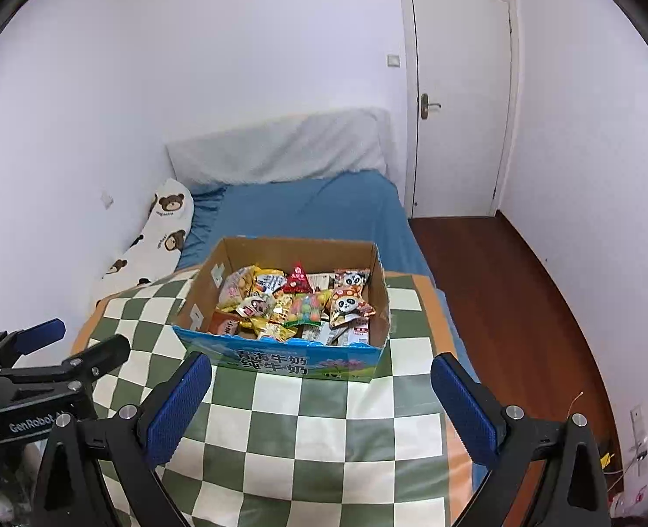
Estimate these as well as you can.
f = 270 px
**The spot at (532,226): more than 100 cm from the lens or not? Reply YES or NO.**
YES

